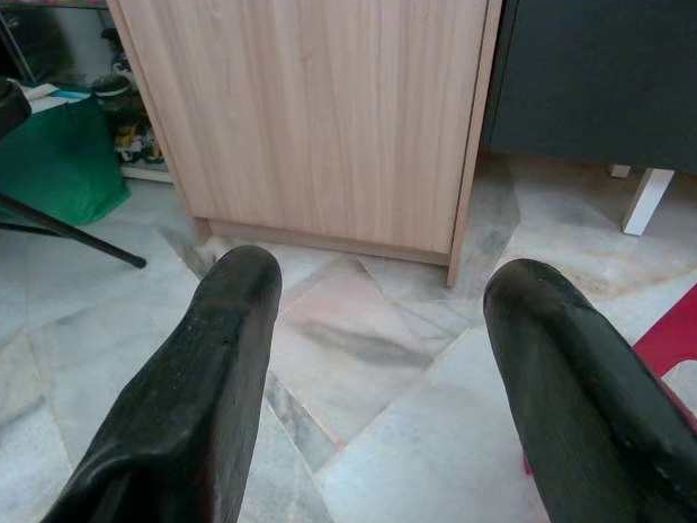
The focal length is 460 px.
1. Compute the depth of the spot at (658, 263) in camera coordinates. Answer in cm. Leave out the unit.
95.0
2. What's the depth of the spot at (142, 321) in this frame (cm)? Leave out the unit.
87.6
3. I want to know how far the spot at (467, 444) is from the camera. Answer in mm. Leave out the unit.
679
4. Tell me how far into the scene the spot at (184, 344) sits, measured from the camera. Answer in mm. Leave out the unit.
66
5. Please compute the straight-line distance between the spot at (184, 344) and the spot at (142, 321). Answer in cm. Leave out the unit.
89.8
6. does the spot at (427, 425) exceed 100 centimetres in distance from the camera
nope
